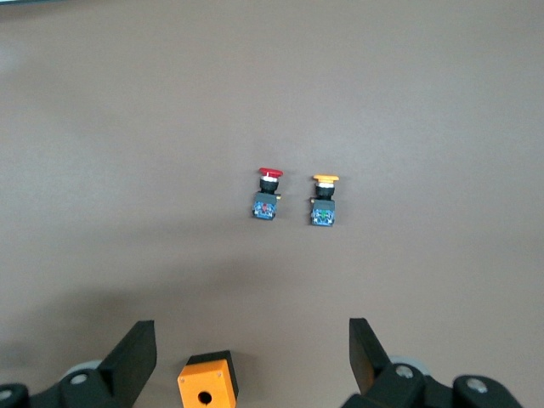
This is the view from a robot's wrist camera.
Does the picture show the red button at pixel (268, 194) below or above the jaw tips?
Above.
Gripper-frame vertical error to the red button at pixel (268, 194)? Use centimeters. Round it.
Up by 4 cm.
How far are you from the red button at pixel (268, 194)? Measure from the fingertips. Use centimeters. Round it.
Approximately 36 cm.
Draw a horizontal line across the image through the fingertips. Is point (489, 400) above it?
No.
